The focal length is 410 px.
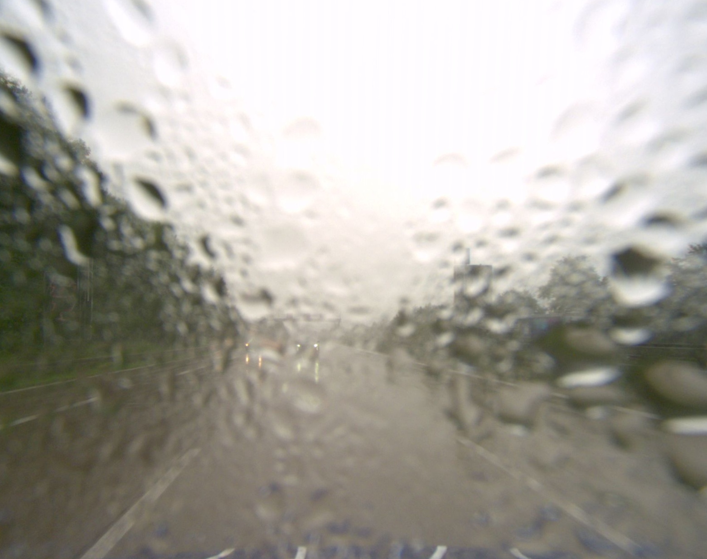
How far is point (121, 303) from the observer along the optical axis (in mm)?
29855

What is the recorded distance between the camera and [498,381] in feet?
49.2

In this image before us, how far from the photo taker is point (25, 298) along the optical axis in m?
21.3

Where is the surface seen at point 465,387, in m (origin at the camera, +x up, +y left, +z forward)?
(-3.40, -3.35, 12.93)

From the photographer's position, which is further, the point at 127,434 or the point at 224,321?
the point at 224,321

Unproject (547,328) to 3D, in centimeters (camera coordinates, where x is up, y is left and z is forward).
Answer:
(-439, -1591, 3668)

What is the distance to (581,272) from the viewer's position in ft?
182

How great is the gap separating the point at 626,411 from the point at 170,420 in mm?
9608

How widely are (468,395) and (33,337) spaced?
2283 cm

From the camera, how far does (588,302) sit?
4865 centimetres

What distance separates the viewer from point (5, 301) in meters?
19.4

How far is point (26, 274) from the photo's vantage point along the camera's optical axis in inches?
969

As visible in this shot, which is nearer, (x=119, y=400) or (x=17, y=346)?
(x=119, y=400)

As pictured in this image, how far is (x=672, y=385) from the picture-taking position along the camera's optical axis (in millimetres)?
8909

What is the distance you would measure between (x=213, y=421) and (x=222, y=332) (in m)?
63.5

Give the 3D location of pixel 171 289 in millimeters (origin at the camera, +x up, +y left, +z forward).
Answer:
(-1477, 28095, 60383)

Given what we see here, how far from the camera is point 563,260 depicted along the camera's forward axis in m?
57.9

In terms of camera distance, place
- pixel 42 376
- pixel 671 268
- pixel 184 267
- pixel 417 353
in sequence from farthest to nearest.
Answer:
pixel 184 267 > pixel 671 268 > pixel 417 353 > pixel 42 376

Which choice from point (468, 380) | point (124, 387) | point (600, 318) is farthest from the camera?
point (600, 318)

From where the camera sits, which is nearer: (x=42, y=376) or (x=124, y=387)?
(x=124, y=387)

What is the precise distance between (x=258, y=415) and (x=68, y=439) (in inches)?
135

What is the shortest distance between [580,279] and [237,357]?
42503mm

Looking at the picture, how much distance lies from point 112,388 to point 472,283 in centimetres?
1761
